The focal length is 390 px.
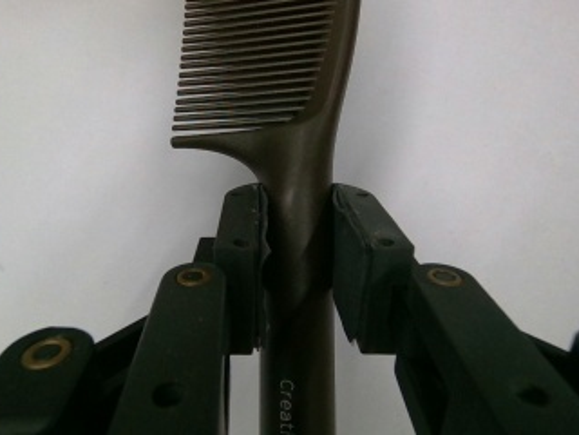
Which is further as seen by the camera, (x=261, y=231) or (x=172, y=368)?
(x=261, y=231)

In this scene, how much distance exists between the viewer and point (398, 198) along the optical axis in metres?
0.147

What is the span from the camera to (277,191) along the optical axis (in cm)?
9.2

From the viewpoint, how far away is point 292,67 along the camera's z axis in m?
0.091

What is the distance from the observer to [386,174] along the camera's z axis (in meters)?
0.149

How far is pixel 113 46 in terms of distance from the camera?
6.32 inches

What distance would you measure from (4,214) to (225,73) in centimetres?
11.6

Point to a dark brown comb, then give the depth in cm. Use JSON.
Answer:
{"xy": [297, 154], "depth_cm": 8.9}

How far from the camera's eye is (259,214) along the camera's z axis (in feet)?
0.289

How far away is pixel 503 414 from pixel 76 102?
172mm

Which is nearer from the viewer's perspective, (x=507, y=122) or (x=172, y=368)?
(x=172, y=368)

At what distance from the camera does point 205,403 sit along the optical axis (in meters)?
0.046

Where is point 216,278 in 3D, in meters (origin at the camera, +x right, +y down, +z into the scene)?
(-0.013, 0.011, 0.071)

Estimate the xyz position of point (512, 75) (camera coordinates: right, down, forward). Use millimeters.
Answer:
(86, -55, 155)

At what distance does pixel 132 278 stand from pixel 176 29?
103 millimetres

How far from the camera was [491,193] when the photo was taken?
0.147 m

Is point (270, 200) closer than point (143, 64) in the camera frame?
Yes

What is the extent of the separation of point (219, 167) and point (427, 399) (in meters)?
0.109
